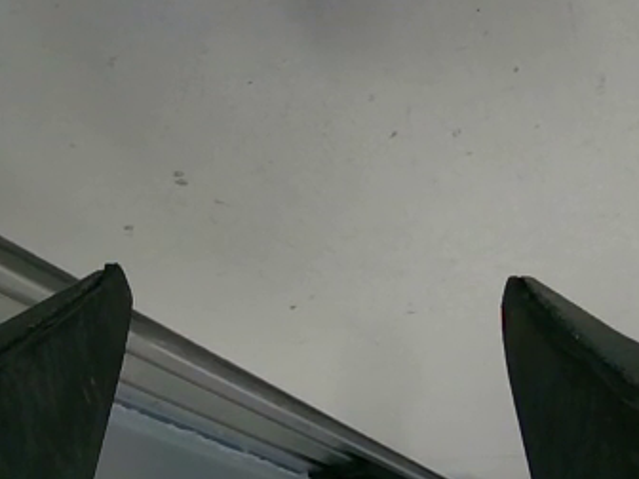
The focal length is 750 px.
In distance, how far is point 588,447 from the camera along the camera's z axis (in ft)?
0.319

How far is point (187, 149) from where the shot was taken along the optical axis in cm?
27.5

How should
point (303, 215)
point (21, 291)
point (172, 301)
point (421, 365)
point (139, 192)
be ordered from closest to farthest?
1. point (139, 192)
2. point (303, 215)
3. point (21, 291)
4. point (172, 301)
5. point (421, 365)

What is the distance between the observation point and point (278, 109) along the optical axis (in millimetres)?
260

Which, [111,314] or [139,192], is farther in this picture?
[139,192]

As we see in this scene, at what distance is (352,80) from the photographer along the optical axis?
251 mm

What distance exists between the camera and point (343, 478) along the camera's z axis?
2.055 feet

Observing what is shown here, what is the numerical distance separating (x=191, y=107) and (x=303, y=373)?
0.244m

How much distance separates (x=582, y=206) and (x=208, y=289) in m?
0.179

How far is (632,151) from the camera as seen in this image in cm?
29.8

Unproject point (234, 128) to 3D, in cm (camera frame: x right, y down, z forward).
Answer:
(-3.0, -4.0, 26.7)

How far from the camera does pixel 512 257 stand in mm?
362

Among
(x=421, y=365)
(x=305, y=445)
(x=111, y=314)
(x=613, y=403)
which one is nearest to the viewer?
(x=613, y=403)

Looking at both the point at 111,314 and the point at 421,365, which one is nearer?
the point at 111,314

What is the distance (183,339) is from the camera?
1.348 feet

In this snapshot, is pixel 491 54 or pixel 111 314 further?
pixel 491 54

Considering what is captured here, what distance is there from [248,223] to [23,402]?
21.7cm

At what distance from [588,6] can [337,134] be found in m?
0.097

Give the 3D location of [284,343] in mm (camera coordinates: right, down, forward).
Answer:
(-20, 58, 422)

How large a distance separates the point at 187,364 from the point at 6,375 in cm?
33.5

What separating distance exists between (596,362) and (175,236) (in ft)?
0.813

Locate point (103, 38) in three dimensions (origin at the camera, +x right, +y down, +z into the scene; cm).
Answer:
(-6.6, -6.2, 22.8)

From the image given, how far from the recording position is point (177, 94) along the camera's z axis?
250 millimetres
